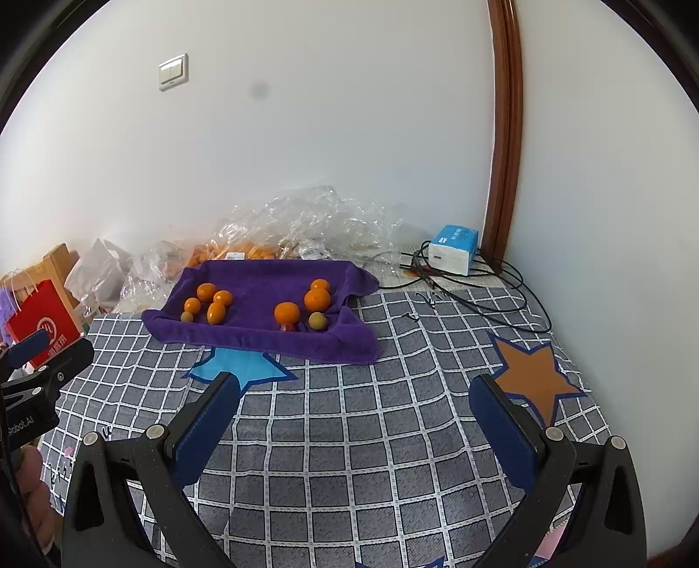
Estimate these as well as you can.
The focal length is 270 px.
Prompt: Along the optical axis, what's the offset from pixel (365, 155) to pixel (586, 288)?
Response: Roughly -20.7 cm.

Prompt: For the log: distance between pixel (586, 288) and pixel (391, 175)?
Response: Roughly 48.0 cm.

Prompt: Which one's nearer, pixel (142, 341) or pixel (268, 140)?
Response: Pixel (142, 341).

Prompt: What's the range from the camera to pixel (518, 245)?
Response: Roughly 56.4 cm.

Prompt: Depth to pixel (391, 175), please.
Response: Roughly 58.0 cm.

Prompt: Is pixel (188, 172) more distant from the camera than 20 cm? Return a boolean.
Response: True

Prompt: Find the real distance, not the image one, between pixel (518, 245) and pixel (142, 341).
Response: Roughly 83.3 cm.

